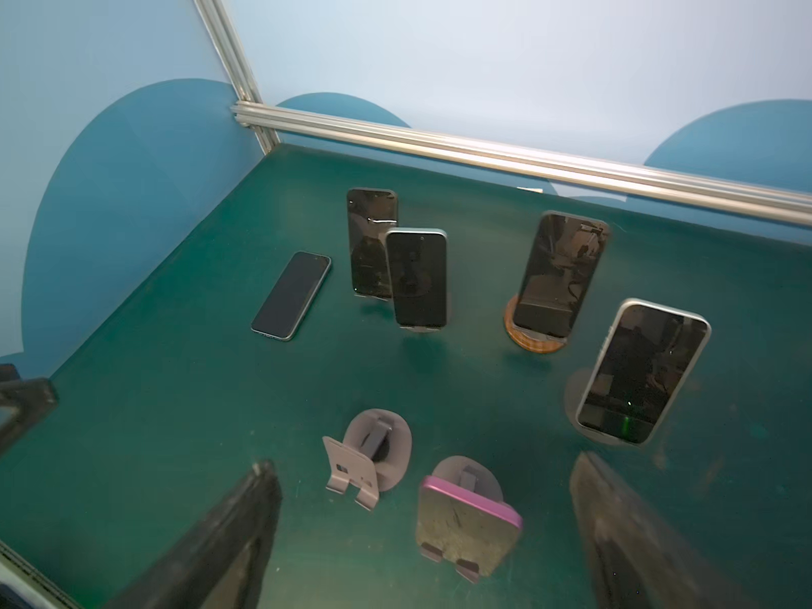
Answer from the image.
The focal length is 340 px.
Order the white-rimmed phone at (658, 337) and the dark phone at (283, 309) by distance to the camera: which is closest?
the white-rimmed phone
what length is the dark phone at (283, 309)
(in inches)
5.7 in
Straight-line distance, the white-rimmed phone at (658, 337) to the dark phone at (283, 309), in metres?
0.473 m
